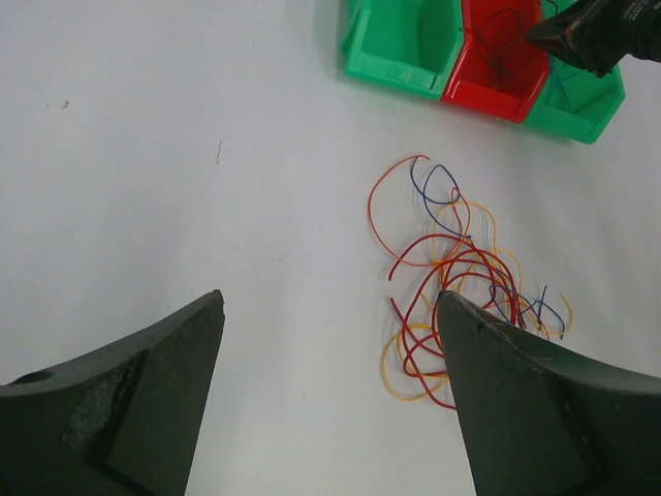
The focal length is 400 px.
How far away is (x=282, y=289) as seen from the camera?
15.07 inches

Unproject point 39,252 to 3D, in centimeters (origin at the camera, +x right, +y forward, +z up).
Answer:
(-24.0, 32.5, -0.1)

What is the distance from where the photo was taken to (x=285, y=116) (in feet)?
1.43

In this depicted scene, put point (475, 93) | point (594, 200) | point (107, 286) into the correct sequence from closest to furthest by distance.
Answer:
point (107, 286)
point (475, 93)
point (594, 200)

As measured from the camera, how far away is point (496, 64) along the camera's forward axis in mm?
564

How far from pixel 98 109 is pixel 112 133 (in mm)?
28

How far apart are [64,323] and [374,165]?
0.33 metres

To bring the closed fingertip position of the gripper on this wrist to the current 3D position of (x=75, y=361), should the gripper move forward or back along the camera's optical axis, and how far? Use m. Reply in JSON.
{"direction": "back", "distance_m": 0.063}

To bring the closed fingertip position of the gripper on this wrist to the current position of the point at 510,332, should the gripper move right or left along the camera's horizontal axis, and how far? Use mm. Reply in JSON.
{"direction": "right", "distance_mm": 47}

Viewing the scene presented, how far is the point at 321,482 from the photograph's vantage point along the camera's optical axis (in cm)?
34.7

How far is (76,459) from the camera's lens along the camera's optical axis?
6.6 centimetres

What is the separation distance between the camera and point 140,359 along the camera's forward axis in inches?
3.40

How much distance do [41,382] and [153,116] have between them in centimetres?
37.5

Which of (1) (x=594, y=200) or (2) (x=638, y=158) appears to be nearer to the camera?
(1) (x=594, y=200)

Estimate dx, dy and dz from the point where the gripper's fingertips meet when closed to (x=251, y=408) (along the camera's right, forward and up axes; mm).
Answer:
(-69, 196, -117)

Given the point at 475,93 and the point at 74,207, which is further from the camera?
the point at 475,93

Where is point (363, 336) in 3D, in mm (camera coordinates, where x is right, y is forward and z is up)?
(28, 396, -83)

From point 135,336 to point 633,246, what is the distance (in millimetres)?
656

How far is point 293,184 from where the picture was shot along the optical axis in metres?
0.42

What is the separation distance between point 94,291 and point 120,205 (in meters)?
0.08

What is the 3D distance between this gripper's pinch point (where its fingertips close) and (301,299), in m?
0.24

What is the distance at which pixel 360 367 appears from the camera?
38.6 centimetres

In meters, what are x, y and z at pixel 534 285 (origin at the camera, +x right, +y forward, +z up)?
(0.241, 0.482, -0.041)

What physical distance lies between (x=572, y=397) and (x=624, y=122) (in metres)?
0.74

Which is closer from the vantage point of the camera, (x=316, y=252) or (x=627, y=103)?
(x=316, y=252)

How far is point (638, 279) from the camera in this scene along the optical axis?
1.781 feet

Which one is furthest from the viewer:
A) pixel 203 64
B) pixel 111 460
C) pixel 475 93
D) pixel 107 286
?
pixel 475 93
